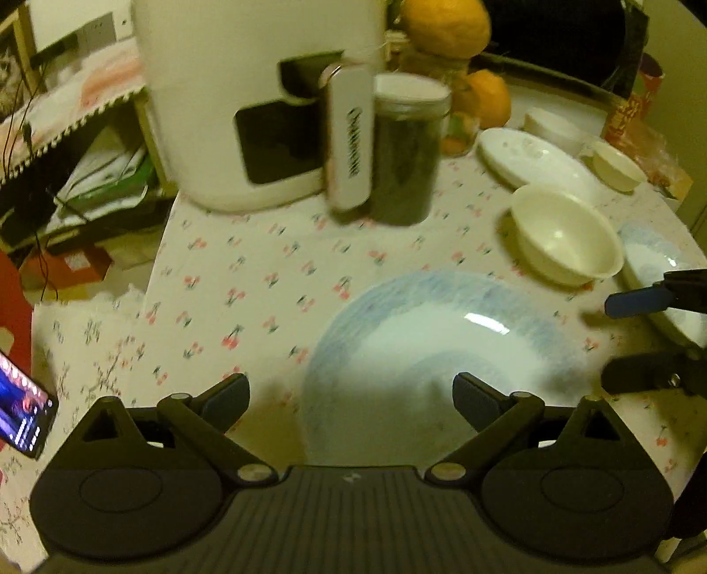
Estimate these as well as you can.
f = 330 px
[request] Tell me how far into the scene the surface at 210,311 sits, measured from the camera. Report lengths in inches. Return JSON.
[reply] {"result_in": 8.7}
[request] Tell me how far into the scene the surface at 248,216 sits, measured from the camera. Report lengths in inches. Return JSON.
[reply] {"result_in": 11.2}
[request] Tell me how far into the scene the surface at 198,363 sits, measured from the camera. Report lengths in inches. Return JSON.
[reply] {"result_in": 7.7}
